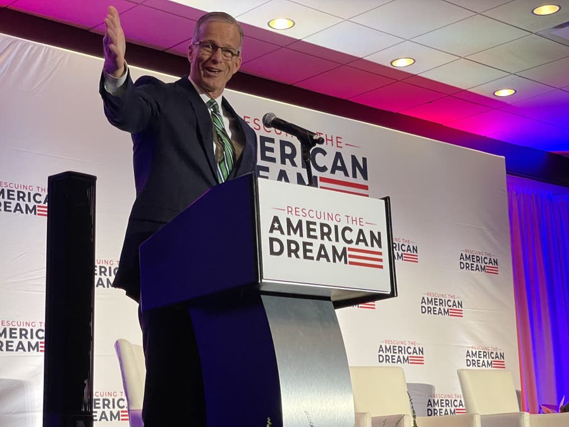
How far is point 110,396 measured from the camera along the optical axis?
4575 millimetres

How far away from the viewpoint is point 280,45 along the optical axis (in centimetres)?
594

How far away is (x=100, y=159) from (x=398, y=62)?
97.9 inches

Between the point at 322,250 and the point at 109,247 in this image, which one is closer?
the point at 322,250

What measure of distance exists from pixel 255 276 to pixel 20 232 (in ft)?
10.8

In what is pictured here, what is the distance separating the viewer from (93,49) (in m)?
5.64

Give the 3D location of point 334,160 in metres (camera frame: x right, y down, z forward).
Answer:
(0.35, -0.37, 6.04)

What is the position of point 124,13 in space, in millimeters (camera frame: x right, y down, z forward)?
(-998, -1249, 5340)

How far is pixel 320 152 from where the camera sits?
19.6 feet

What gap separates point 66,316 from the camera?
6.96ft

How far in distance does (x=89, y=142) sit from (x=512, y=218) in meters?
4.94

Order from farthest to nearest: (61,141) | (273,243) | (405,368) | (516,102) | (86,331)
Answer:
1. (516,102)
2. (405,368)
3. (61,141)
4. (86,331)
5. (273,243)

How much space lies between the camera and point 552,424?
4.59m

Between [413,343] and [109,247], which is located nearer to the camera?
[109,247]

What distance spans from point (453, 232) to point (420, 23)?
186 cm

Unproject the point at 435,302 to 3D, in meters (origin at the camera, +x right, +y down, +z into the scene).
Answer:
(1.13, 0.67, 6.45)

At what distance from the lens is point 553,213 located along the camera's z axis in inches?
355

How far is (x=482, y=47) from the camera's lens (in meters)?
6.07

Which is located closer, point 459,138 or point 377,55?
point 377,55

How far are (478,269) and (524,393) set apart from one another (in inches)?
54.2

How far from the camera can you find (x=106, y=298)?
15.5 ft

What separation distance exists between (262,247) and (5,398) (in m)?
3.14

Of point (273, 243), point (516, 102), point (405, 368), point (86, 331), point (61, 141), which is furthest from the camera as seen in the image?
point (516, 102)
